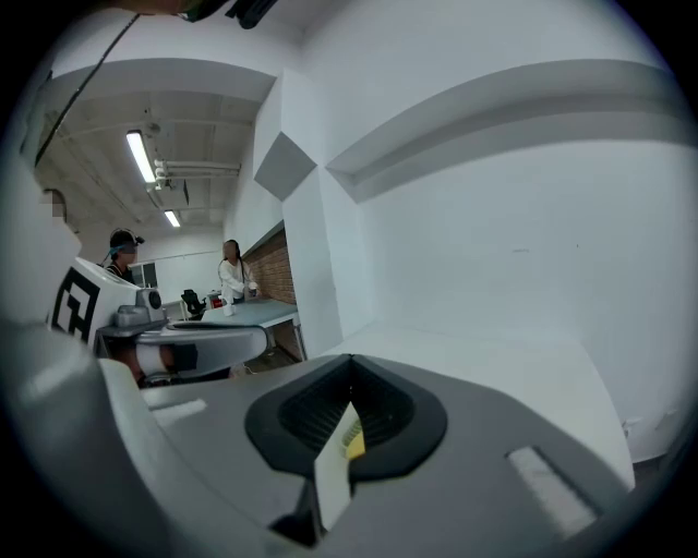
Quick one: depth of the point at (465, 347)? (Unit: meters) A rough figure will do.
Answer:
approx. 0.4 m
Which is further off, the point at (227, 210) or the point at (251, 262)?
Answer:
the point at (227, 210)
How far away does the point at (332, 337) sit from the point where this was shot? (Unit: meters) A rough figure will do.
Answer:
approx. 0.7 m
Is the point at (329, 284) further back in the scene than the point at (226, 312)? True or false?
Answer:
false
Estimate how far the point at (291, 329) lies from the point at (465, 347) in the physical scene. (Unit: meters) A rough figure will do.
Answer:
approx. 1.5 m
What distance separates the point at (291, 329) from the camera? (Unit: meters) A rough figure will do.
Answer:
approx. 1.6 m
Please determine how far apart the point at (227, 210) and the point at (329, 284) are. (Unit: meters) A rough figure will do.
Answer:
approx. 4.1 m
